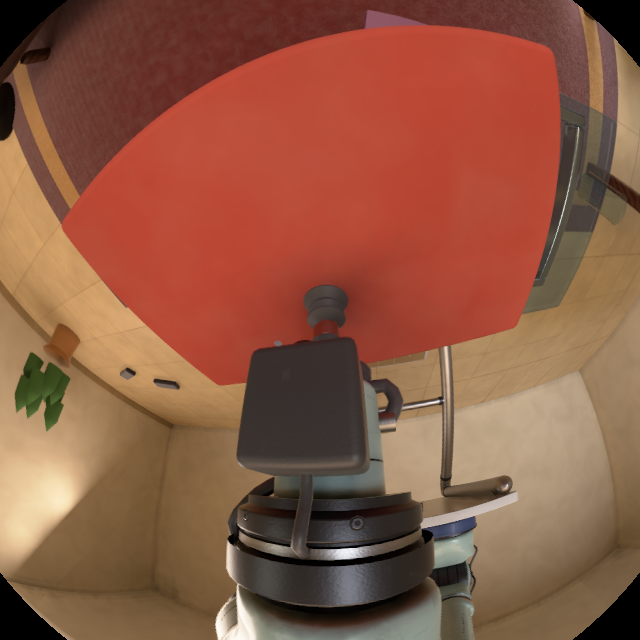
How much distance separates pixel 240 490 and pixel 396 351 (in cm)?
337.7

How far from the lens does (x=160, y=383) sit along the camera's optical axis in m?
1.97

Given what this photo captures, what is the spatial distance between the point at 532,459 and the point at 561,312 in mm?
1968

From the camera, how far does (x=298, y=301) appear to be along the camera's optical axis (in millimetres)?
136

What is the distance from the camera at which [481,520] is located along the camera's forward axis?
163.4 cm

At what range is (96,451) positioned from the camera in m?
1.82

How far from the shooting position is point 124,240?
98 millimetres

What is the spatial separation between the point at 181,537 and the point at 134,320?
3206mm

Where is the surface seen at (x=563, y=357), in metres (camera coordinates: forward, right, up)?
(1.818, 2.814, -0.433)

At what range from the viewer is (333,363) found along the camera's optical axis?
62 mm

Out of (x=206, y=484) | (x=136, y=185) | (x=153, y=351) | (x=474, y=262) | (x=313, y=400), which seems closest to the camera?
(x=313, y=400)

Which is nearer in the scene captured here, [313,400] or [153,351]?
[313,400]

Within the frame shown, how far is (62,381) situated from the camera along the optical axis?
3.985ft

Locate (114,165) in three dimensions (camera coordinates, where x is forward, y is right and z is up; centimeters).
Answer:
(6.7, -9.3, 7.0)

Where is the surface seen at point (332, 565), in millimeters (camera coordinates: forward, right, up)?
(37, 3, -57)

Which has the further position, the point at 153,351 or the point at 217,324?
the point at 153,351

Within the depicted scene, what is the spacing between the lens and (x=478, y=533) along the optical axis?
1.54m

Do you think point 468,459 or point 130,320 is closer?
point 130,320

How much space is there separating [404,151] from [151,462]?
425.5cm

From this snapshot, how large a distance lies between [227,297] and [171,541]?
4.25 metres

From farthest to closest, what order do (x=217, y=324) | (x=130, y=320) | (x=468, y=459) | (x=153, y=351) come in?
(x=468, y=459) > (x=153, y=351) > (x=130, y=320) > (x=217, y=324)

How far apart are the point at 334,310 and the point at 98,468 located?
12.116 ft

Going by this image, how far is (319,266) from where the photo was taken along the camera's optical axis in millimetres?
118
